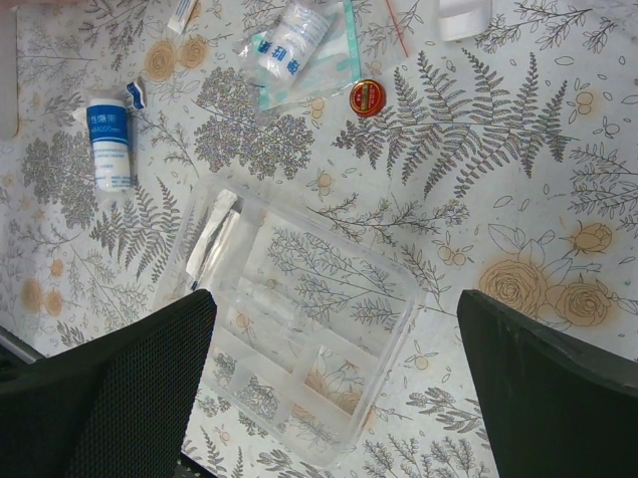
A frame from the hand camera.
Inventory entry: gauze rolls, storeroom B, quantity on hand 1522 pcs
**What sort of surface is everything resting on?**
Everything rests on a pale covering printed with ferns, leafy sprigs and flowers.

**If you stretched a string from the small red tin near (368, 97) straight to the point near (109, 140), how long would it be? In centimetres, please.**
24.6

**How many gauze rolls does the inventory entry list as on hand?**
1522 pcs

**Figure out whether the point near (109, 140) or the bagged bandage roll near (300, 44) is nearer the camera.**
bagged bandage roll

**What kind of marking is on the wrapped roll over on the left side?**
It has a blue printed label with white lettering.

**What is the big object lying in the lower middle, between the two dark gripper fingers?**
It is a clear plastic tray divided into compartments.

